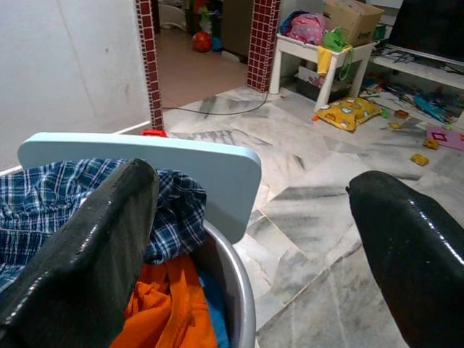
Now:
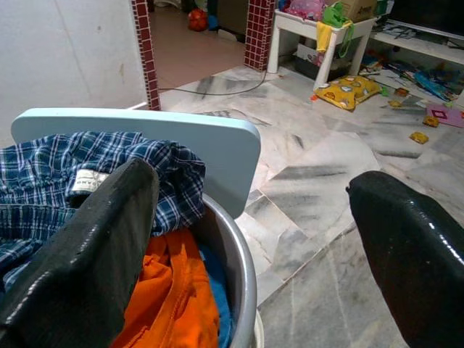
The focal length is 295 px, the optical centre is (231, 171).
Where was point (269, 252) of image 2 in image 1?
[269, 274]
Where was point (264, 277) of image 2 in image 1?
[264, 300]
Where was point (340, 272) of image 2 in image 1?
[341, 297]
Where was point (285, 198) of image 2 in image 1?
[286, 219]
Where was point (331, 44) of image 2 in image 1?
[332, 67]
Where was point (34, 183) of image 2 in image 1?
[39, 209]
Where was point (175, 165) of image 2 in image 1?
[177, 193]
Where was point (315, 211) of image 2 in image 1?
[315, 232]
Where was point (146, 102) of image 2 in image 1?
[149, 121]
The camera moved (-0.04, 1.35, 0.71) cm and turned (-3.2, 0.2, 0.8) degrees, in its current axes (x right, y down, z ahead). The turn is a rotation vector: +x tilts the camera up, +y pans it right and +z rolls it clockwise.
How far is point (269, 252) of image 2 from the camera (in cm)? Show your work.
In image 1: (269, 274)
Lens distortion: small
Without the rotation = (269, 274) rotated by (3.2, -0.2, -0.8) degrees = (269, 255)
Parallax in y = 255 - 252 = 3 px, too small to triangulate
Depth: about 99.1 cm
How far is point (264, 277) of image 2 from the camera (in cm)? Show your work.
In image 1: (264, 300)
Lens distortion: small
Without the rotation = (264, 300) rotated by (3.2, -0.2, -0.8) degrees = (264, 280)
Parallax in y = 280 - 277 = 3 px, too small to triangulate
Depth: about 93.1 cm
